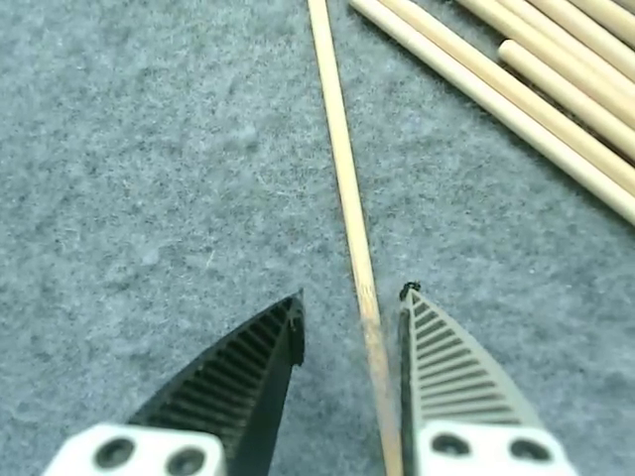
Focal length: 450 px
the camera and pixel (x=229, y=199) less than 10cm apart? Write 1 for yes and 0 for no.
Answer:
0
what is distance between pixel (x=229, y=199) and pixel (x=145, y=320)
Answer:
5cm
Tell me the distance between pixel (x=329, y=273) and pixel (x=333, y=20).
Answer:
8cm
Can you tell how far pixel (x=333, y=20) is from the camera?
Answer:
14cm
